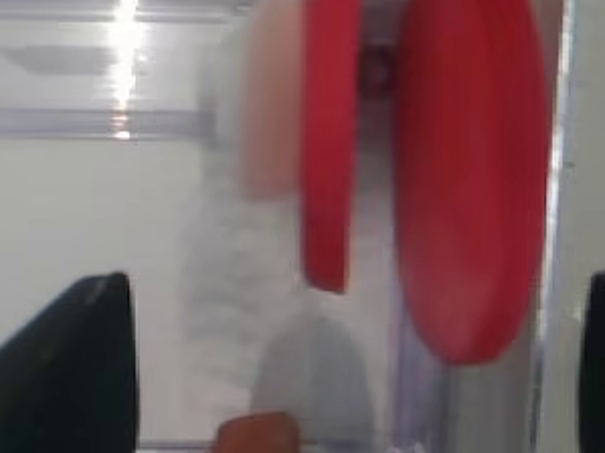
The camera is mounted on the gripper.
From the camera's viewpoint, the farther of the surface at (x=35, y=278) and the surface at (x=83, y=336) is the surface at (x=35, y=278).
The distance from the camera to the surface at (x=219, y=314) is 256 millimetres.
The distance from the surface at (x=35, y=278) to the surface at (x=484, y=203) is 133 millimetres.
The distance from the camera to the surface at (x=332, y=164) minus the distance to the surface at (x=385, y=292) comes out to -87 millimetres.
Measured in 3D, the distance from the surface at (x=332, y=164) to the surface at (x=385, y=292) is 93 millimetres.
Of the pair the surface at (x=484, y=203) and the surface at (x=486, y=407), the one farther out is the surface at (x=486, y=407).
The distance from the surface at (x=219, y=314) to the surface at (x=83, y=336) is 154 millimetres.
